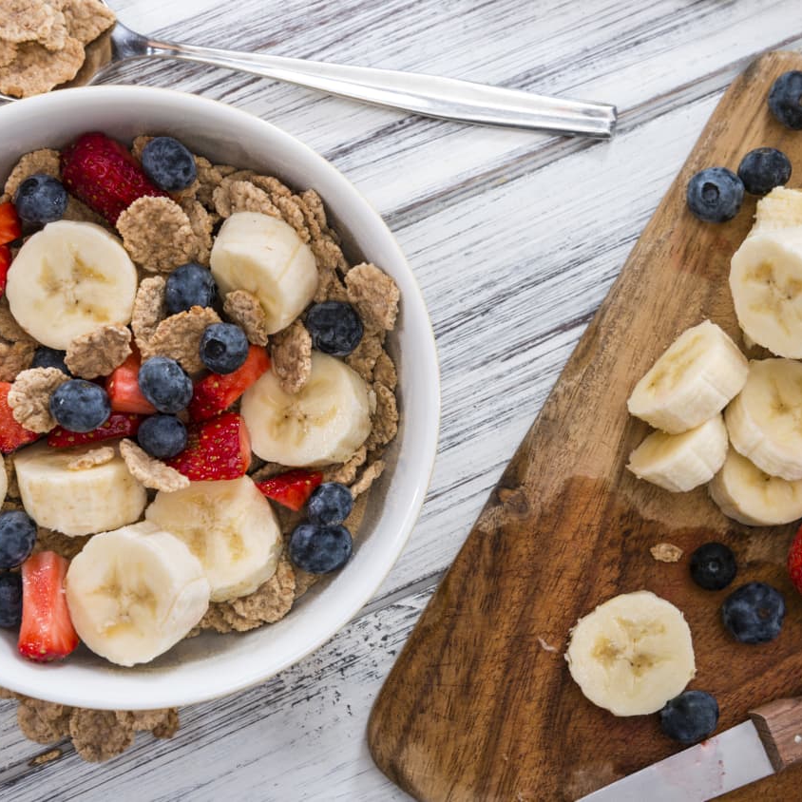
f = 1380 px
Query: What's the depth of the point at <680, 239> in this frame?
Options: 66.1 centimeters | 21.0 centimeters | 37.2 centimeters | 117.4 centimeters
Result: 37.2 centimeters
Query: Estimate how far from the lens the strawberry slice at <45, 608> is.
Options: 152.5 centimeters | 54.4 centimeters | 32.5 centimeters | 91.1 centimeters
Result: 32.5 centimeters
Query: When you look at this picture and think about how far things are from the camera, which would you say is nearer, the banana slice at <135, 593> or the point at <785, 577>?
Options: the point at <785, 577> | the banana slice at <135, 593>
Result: the banana slice at <135, 593>
